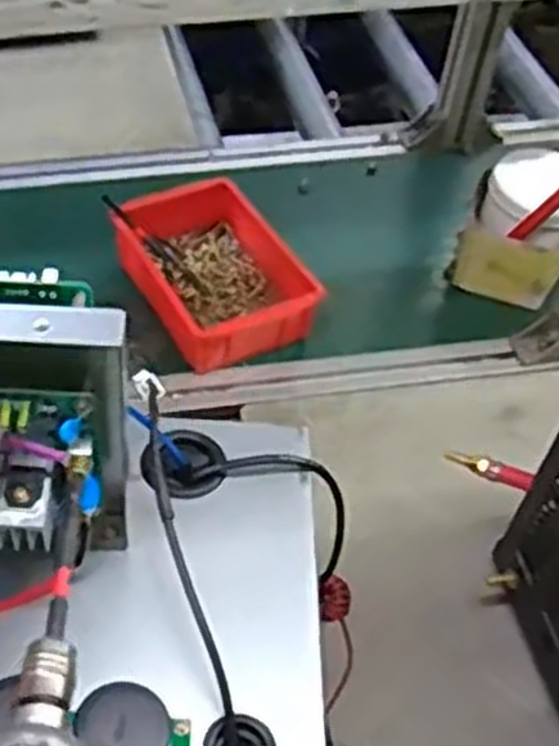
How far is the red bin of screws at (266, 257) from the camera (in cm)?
94.0
